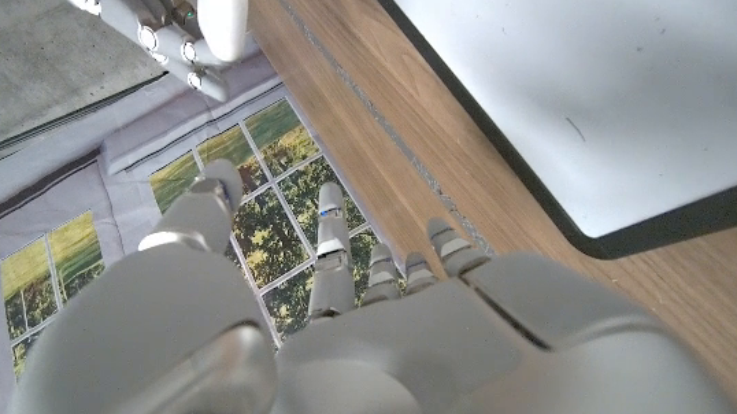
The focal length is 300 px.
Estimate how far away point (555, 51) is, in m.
0.152
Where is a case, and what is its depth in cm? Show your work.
Location: (222, 11)
Edge pixels: (197, 18), (247, 18)
Size in pixels = 247 - 197 = 50 px
Real size: about 3.2 cm
Depth = focal length * real size / size in pixels = 300 * 3.2 / 50 = 19.2 cm
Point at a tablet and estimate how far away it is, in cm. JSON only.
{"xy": [615, 87], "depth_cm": 13.6}
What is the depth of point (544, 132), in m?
0.178
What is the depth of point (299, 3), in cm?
44.4
